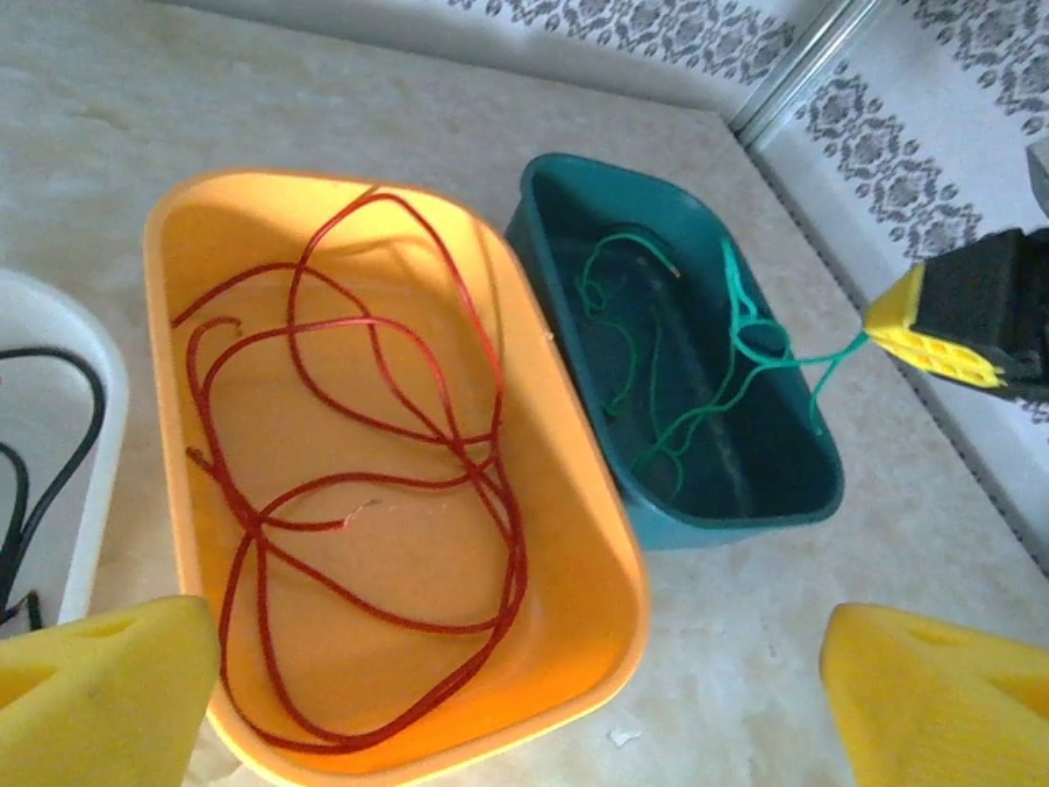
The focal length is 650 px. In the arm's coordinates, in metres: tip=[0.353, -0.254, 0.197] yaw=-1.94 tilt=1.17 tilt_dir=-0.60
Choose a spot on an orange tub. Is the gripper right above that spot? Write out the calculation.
Orange tub: at (423, 556)
Going straight down, the gripper lands at: (278, 777)
Gap right in the image ~ 0.043 m
Gap up in the image ~ 0.088 m
Image right, in the arm's axes = (cos(yaw), sin(yaw)) = (cos(-1.94), sin(-1.94)) = (-0.361, -0.933)
Image up, in the arm's axes = (-sin(yaw), cos(yaw)) = (0.933, -0.361)
Move = gap right * image right + gap up * image up = 0.043 * (-0.361, -0.933) + 0.088 * (0.933, -0.361) = (0.067, -0.072) m
New position = tip + move = (0.353, -0.254) + (0.067, -0.072) = (0.420, -0.326) m
Distance to move = sqrt(0.067**2 + (-0.072)**2) = 0.098 m
Lined up (within 0.02 m)? 0.098 >= 0.02, so no
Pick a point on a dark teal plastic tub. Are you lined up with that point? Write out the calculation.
Dark teal plastic tub: at (762, 471)
Going straight down, the gripper lands at: (278, 777)
Gap right in the image ~ 0.250 m
Gap up in the image ~ 0.178 m
Image right, in the arm's axes = (cos(yaw), sin(yaw)) = (cos(-1.94), sin(-1.94)) = (-0.361, -0.933)
Image up, in the arm's axes = (-sin(yaw), cos(yaw)) = (0.933, -0.361)
Move = gap right * image right + gap up * image up = 0.250 * (-0.361, -0.933) + 0.178 * (0.933, -0.361) = (0.076, -0.298) m
New position = tip + move = (0.353, -0.254) + (0.076, -0.298) = (0.429, -0.552) m
Distance to move = sqrt(0.076**2 + (-0.298)**2) = 0.308 m
Lined up (within 0.02 m)? 0.308 >= 0.02, so no
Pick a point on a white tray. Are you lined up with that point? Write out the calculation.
White tray: at (45, 397)
Going straight down, the gripper lands at: (278, 777)
Gap right in the image ~ -0.112 m
Gap up in the image ~ 0.113 m
Image right, in the arm's axes = (cos(yaw), sin(yaw)) = (cos(-1.94), sin(-1.94)) = (-0.361, -0.933)
Image up, in the arm's axes = (-sin(yaw), cos(yaw)) = (0.933, -0.361)
Move = gap right * image right + gap up * image up = -0.112 * (-0.361, -0.933) + 0.113 * (0.933, -0.361) = (0.146, 0.064) m
New position = tip + move = (0.353, -0.254) + (0.146, 0.064) = (0.499, -0.190) m
Distance to move = sqrt(0.146**2 + 0.064**2) = 0.159 m
Lined up (within 0.02 m)? 0.159 >= 0.02, so no
